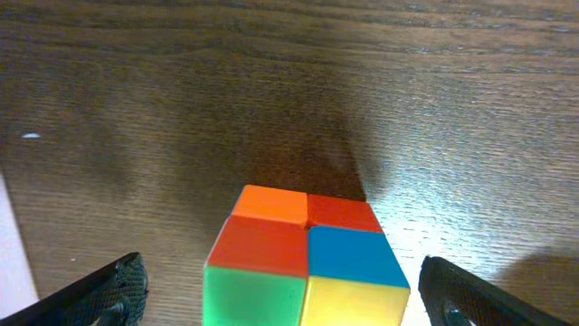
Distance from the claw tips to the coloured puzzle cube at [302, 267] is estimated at 25 mm.
